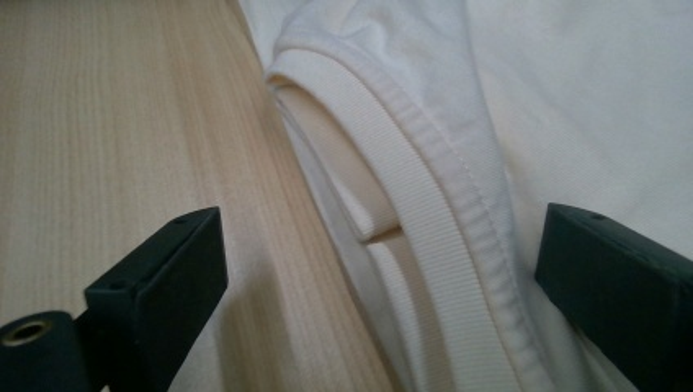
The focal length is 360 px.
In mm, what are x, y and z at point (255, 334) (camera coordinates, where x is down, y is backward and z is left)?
(38, -98, 25)

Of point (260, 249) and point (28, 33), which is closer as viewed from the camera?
point (260, 249)

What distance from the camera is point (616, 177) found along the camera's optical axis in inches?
4.42

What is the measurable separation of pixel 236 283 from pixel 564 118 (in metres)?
0.13

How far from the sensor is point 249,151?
0.13 metres

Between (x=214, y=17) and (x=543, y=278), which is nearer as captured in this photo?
(x=543, y=278)

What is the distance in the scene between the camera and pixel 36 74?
0.502 feet

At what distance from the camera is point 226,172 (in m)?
0.12

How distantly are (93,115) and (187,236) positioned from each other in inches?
4.16

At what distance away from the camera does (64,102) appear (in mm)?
144

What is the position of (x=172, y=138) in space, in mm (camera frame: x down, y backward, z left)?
(-22, -132, 65)

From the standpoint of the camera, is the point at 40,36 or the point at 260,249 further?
the point at 40,36

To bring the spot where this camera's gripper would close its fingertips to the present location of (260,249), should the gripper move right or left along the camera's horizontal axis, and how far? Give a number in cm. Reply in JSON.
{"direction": "left", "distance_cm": 3.5}

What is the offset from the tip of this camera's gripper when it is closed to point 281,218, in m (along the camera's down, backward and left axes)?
(0.001, -0.002, 0.029)

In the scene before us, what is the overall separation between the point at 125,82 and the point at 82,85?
1.8 centimetres

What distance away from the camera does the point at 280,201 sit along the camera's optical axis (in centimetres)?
11.7

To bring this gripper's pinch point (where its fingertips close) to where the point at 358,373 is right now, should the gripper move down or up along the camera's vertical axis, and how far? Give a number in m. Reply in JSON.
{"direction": "down", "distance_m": 0.039}

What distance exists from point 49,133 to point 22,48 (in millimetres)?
61

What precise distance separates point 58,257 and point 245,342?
6.8cm

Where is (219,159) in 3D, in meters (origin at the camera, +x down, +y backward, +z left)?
(-0.013, -0.127, 0.045)

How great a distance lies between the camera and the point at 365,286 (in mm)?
89

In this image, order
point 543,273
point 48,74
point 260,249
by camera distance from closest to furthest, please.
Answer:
point 543,273 → point 260,249 → point 48,74

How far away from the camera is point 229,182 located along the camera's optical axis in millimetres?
122

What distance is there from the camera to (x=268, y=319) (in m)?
0.10

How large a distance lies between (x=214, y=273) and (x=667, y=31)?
7.97 inches

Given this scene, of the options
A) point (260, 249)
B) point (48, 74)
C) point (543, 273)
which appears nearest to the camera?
point (543, 273)

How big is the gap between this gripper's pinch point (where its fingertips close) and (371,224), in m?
0.02
